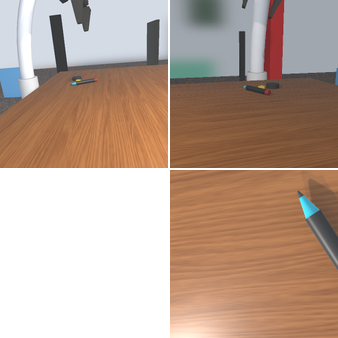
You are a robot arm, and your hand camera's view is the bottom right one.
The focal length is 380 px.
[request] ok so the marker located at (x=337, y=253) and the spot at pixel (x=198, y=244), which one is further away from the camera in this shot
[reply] spot at pixel (x=198, y=244)
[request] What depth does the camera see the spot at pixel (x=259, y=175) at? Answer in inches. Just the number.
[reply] 13.2
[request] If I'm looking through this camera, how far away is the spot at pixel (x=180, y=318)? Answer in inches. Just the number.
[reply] 15.5
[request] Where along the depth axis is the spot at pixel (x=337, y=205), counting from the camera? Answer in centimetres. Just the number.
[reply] 31.8
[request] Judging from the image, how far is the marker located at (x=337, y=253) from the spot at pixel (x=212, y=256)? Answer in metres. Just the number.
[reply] 0.120
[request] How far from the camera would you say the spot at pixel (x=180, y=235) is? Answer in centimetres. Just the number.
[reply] 37.2
